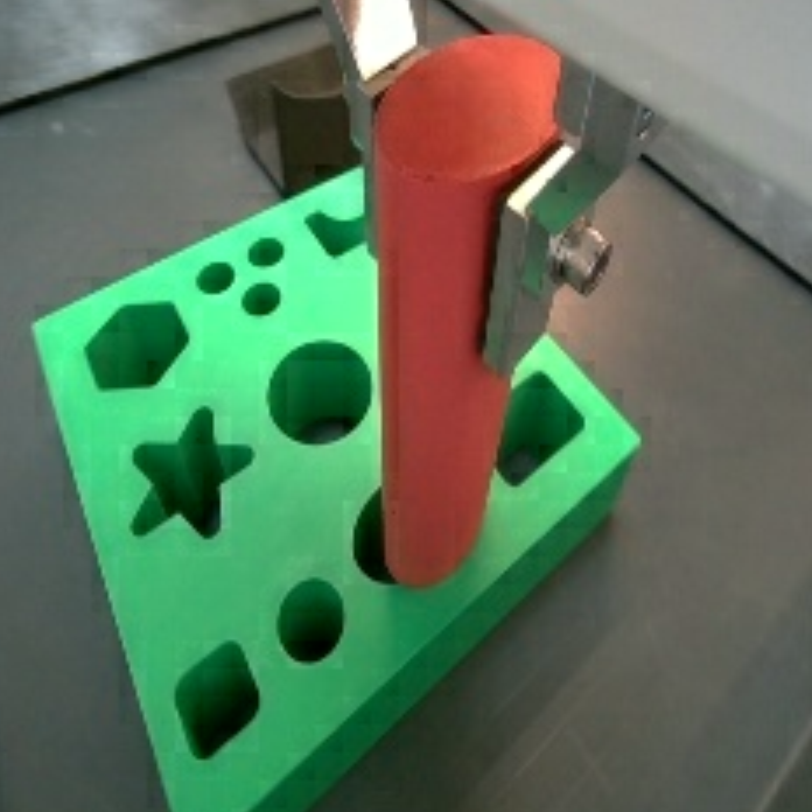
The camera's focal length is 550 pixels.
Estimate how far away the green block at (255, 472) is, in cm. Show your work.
Actual size ≈ 24.6 cm
Edges: (86, 298), (447, 669)
Size in pixels = √((447 - 86)² + (669 - 298)²) = 518 px
Depth = focal length · actual size / size in pixels = 550 · 24.6 / 518 = 26.1 cm
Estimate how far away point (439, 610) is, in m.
0.224
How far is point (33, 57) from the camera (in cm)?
49.8
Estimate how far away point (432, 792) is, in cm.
23.5
